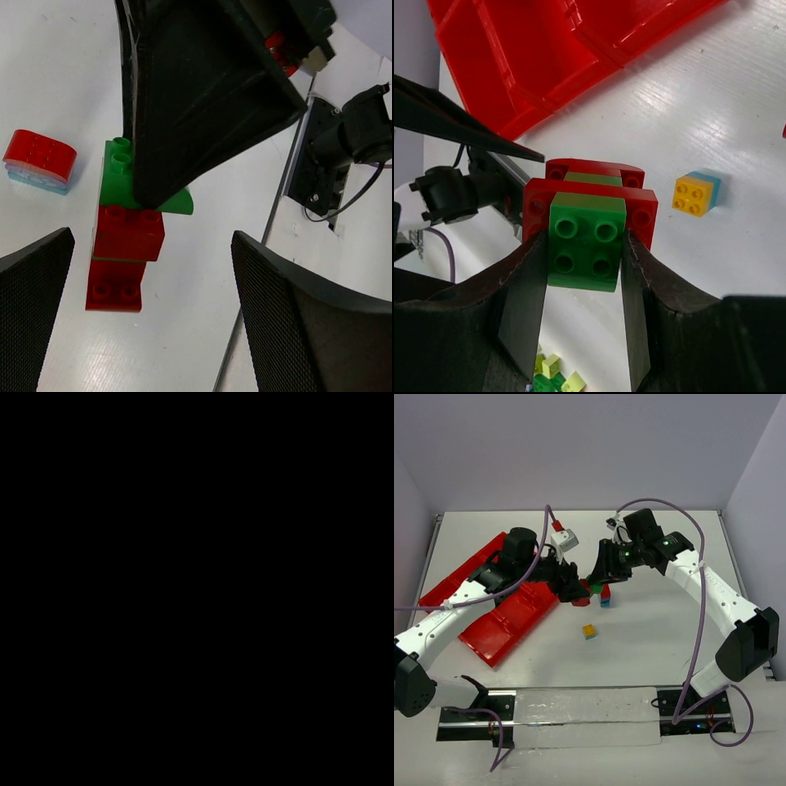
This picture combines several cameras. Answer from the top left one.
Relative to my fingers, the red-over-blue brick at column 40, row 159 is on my left.
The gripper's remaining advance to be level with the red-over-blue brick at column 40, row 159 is 13.2 centimeters.
